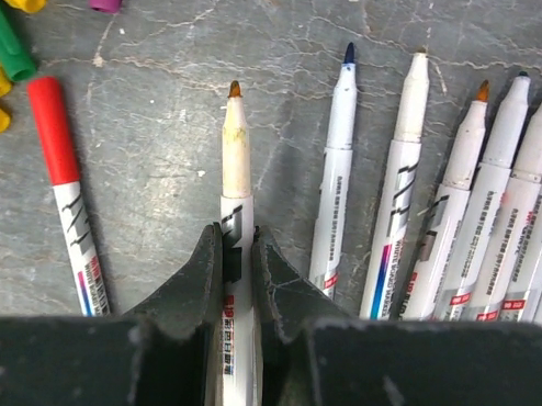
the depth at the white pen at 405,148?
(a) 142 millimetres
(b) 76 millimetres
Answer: a
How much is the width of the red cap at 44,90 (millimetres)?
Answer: 11 millimetres
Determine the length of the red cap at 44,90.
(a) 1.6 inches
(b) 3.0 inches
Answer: a
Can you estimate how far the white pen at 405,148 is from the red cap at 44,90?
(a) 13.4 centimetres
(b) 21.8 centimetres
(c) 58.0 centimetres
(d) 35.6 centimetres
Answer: a
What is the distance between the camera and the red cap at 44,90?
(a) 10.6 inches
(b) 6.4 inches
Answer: b
